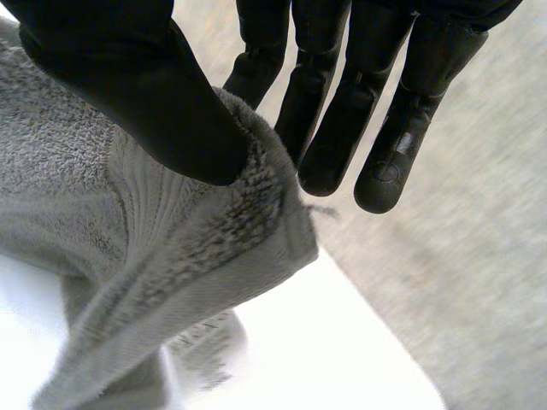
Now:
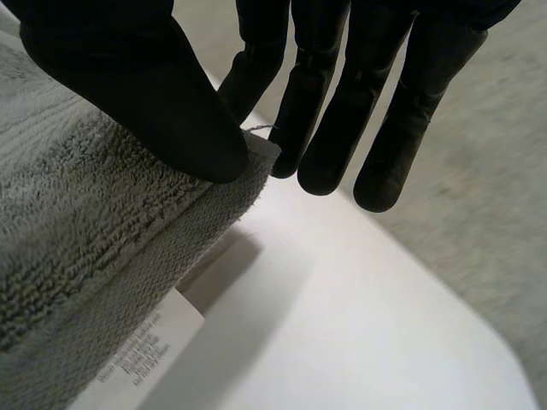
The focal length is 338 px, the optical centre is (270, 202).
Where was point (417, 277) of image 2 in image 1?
[378, 340]
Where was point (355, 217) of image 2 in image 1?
[338, 287]
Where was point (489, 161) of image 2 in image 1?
[443, 263]
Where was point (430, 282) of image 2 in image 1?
[389, 345]
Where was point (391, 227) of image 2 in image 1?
[367, 296]
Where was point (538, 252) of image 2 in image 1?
[473, 337]
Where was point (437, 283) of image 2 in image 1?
[396, 346]
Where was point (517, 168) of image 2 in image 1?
[462, 272]
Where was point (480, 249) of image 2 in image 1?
[431, 326]
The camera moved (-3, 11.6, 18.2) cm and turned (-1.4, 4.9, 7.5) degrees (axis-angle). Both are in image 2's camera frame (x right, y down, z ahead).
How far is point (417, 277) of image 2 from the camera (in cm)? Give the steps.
In image 1: (378, 340)
Lens distortion: small
Corrected for the turn = (378, 340) rotated by (1.4, -4.9, -7.5) degrees = (362, 314)
Shift in x = 362 - 417 = -55 px
Pixels from centre = 362 - 270 = 92 px
Depth = (focal length * move right - pixels from centre * move ahead) / shift = (338 * (-3) - 92 * 18.2) / (-55) = (-1014 - 1674.4) / (-55) = -2688.4 / (-55) = 48.9 cm
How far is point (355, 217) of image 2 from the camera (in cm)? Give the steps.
In image 1: (338, 287)
Lens distortion: small
Corrected for the turn = (338, 287) rotated by (1.4, -4.9, -7.5) degrees = (318, 270)
Shift in y = 270 - 217 = 53 px
Pixels from centre = 270 - 202 = 68 px
Depth = (focal length * move down - pixels from centre * move ahead) / shift = (338 * 11.6 - 68 * 18.2) / 53 = (3920.8 - 1237.6) / 53 = 2683.2 / 53 = 50.6 cm
